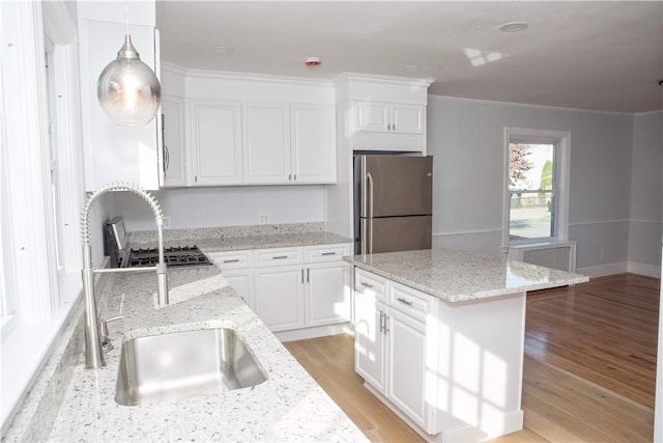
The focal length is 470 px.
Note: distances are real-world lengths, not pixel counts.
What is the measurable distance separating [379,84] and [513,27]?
1.53 meters

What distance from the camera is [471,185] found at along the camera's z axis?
5.45 m

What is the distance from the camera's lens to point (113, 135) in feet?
7.05

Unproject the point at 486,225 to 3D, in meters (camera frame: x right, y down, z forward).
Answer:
(1.87, 0.05, 5.61)

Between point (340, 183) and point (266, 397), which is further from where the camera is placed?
point (340, 183)

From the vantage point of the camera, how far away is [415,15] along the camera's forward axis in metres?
2.63

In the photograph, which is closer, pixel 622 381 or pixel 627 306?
pixel 622 381

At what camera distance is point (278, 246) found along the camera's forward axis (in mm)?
3994

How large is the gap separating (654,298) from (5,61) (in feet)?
20.8

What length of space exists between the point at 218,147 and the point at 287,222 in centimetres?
106

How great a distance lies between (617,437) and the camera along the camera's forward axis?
252 cm

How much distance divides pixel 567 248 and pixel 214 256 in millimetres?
4674

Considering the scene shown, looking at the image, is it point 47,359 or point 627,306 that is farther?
point 627,306

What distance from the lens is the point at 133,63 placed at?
127 centimetres

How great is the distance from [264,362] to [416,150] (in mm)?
3502

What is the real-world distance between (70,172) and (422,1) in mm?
1896

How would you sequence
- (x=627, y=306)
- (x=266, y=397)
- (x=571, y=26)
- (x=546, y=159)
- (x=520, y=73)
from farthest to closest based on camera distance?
(x=546, y=159)
(x=627, y=306)
(x=520, y=73)
(x=571, y=26)
(x=266, y=397)

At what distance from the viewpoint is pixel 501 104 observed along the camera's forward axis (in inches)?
219

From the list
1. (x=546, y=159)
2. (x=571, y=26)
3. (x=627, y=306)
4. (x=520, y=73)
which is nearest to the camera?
(x=571, y=26)

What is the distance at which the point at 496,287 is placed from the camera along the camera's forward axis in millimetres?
2227

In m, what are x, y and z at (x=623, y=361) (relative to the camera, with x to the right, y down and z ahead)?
(2.23, 1.07, 3.55)

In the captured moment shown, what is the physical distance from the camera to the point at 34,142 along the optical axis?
1318mm

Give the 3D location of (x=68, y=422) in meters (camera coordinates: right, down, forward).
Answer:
(-0.56, 0.43, 0.98)
